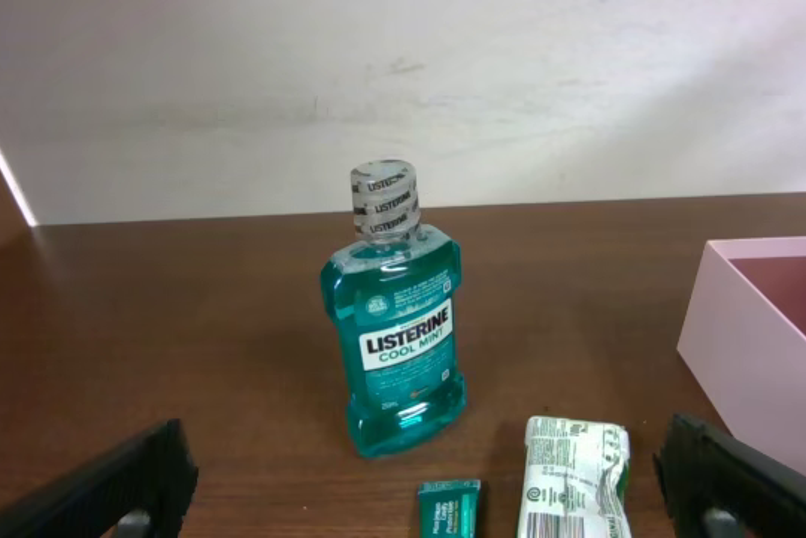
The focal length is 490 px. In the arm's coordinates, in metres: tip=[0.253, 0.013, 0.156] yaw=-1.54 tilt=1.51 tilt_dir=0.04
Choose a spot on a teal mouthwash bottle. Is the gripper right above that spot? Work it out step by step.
Teal mouthwash bottle: at (390, 278)
Where the gripper would land: below the picture
Gap right in the picture ≈ -0.022 m
Gap up in the picture ≈ 0.139 m
Picture right, in the arm's axes = (cos(yaw), sin(yaw)) = (cos(-1.54), sin(-1.54)) = (0.031, -1.000)
Picture up, in the arm's axes = (-sin(yaw), cos(yaw)) = (1.000, 0.031)
Move = gap right × picture right + gap up × picture up = -0.022 × (0.031, -1.000) + 0.139 × (1.000, 0.031) = (0.138, 0.026) m
New position = tip + move = (0.253, 0.013) + (0.138, 0.026) = (0.391, 0.039) m
Length of the move = √(0.138² + 0.026²) = 0.140 m
Lined up (within 0.02 m)? 0.140 ≥ 0.02, so no
